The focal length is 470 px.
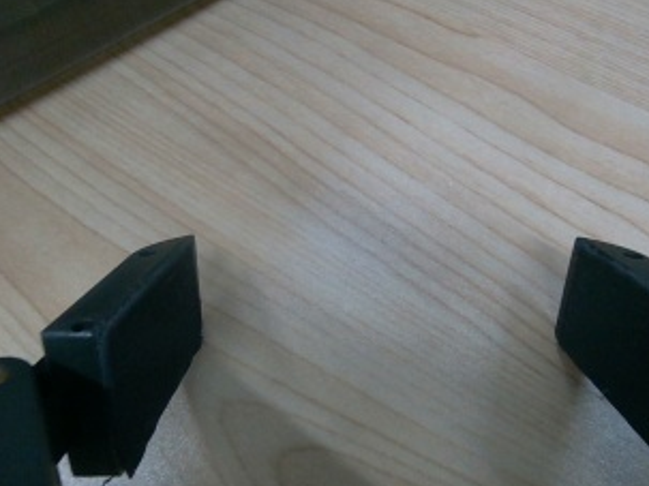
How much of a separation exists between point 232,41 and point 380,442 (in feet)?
0.41

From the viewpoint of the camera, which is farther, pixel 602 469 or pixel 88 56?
pixel 88 56

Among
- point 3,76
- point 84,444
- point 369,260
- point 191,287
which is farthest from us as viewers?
point 3,76

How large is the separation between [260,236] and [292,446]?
4.8cm

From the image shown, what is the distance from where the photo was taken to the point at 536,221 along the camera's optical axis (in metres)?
0.11

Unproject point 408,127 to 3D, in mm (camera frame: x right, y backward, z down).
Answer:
(23, -129, -32)

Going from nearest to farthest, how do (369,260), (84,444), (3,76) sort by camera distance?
(84,444)
(369,260)
(3,76)

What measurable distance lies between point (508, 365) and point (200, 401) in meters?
0.07

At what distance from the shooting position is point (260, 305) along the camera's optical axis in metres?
0.11

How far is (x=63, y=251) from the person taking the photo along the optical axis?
0.373ft

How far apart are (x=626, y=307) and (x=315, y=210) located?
0.07 m

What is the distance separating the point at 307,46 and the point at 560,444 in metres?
0.13

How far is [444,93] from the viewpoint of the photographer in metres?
0.14

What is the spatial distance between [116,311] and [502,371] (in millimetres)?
76

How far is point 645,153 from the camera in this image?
0.404 feet

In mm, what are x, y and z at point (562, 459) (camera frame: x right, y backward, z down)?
(46, -89, 42)

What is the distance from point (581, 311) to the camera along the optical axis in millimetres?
82

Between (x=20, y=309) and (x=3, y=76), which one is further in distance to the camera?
(x=3, y=76)

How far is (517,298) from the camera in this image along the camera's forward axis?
0.344ft

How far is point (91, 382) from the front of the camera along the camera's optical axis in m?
0.06

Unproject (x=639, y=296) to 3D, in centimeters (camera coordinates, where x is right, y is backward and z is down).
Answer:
(4.8, -7.0, 0.8)

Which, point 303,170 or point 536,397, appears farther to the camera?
point 303,170

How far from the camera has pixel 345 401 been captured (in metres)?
0.10
